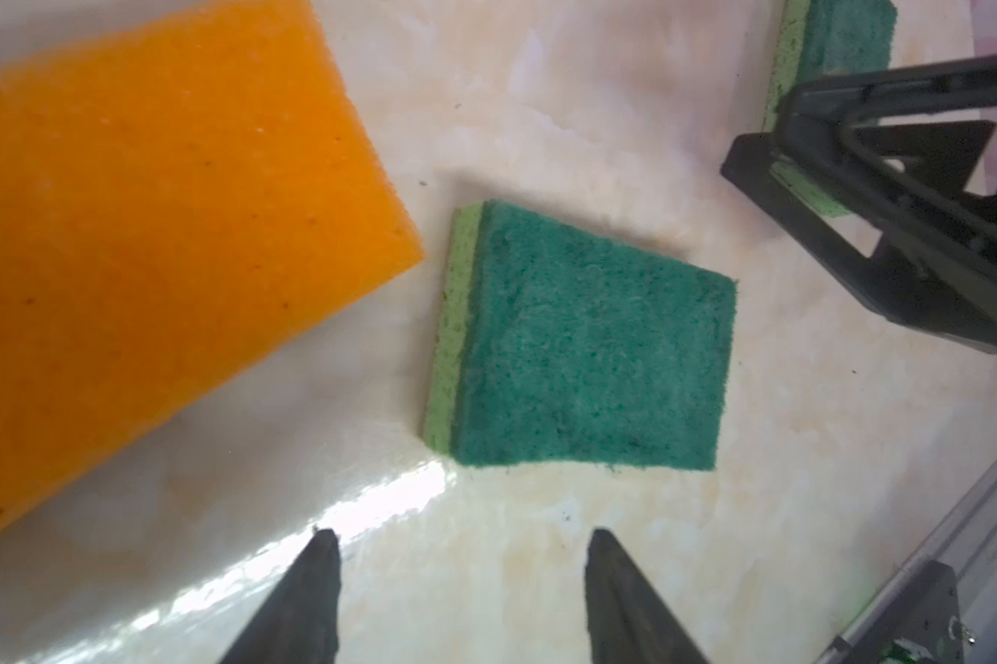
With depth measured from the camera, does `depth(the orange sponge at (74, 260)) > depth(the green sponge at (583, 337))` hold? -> No
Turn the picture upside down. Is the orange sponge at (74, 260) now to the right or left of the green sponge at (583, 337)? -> Right
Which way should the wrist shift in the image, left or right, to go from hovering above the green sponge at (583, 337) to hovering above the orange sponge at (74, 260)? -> Left
